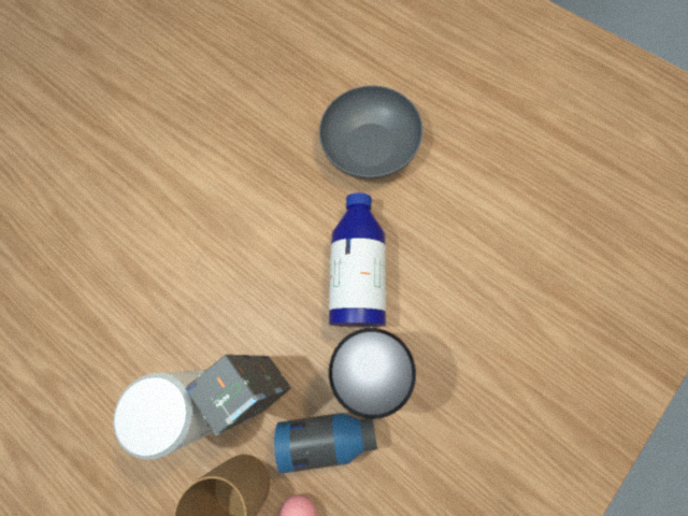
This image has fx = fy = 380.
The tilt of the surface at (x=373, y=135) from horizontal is 0°.
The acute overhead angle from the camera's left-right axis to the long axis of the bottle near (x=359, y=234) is 89°.
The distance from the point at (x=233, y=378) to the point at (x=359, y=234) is 18.8 cm.
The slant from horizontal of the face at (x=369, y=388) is 0°.
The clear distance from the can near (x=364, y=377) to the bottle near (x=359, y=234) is 0.8 cm.
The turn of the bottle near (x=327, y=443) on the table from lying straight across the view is 8°.
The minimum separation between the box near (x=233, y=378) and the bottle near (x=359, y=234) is 7.6 cm.
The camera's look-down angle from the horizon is 75°.
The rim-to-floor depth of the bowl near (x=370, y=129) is 3.3 cm.
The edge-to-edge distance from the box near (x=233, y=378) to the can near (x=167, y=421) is 0.7 cm.
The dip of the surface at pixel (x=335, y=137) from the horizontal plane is 31°.
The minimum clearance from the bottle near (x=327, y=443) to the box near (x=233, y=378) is 1.9 cm.
